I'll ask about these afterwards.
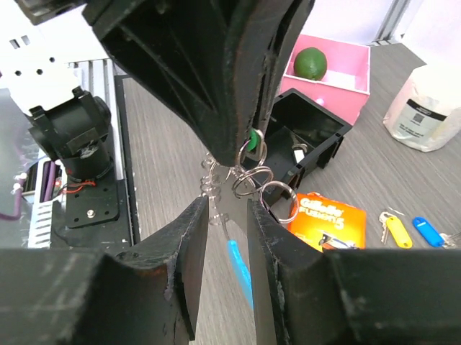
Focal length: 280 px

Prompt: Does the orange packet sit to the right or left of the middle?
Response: Right.

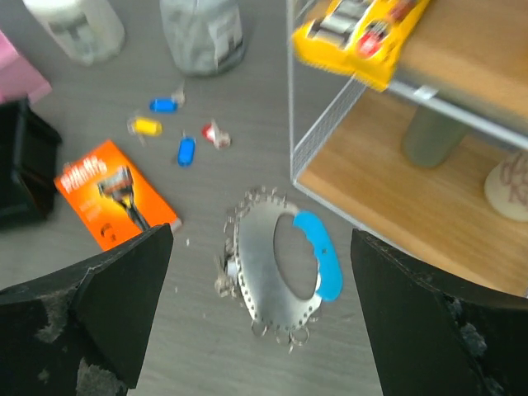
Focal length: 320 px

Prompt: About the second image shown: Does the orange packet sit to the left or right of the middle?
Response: Left.

